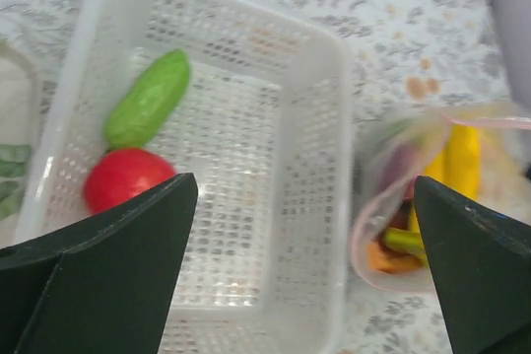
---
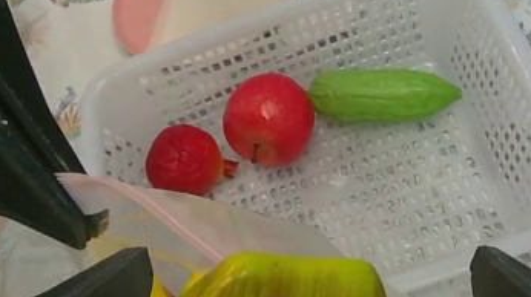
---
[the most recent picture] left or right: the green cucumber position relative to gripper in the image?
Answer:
right
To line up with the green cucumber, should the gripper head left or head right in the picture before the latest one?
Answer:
left
